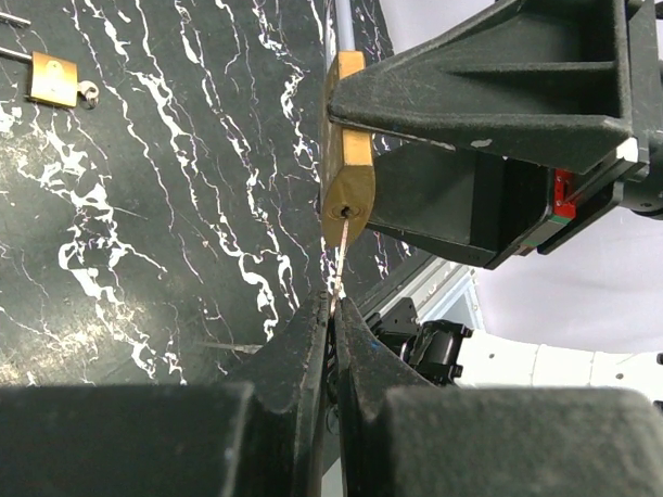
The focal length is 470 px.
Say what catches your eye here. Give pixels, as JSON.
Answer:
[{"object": "thin key", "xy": [340, 256]}]

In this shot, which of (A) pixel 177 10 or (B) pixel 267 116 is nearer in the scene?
(A) pixel 177 10

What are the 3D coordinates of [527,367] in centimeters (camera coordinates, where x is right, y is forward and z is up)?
(20.0, 47.2, -12.1)

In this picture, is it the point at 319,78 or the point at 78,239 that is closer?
the point at 78,239

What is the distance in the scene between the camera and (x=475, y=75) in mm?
140

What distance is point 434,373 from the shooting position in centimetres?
52.1

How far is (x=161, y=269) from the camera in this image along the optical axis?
1.411 feet

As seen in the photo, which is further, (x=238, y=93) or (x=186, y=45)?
(x=238, y=93)

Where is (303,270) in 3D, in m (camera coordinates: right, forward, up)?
(-0.033, 0.554, -0.026)

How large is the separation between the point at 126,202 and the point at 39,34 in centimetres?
14.3

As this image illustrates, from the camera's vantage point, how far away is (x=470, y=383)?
0.50 metres

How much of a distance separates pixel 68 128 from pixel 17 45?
6.7 centimetres

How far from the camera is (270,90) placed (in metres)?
0.53

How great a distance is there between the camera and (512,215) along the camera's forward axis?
7.50 inches

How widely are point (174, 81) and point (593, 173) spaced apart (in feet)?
1.31

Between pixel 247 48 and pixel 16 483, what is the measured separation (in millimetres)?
535

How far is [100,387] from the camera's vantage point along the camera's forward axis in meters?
0.03

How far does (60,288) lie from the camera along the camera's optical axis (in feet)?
1.21
